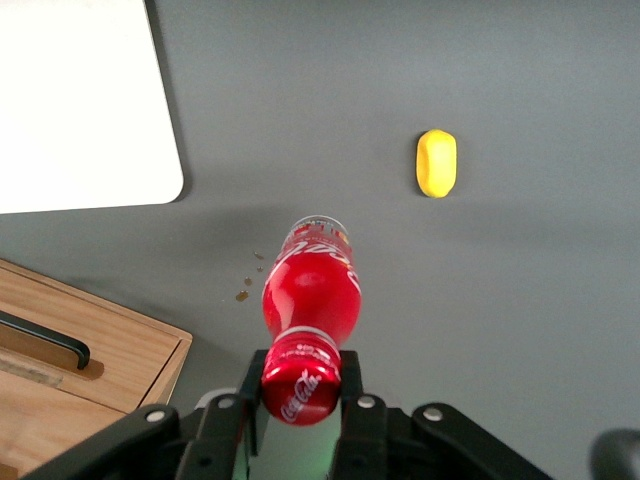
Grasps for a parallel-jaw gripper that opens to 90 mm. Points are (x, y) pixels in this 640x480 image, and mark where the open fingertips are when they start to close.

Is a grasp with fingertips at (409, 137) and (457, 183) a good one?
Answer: Yes

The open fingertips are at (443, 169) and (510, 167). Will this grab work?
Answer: No

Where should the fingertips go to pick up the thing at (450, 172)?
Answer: [[409, 163], [459, 159]]

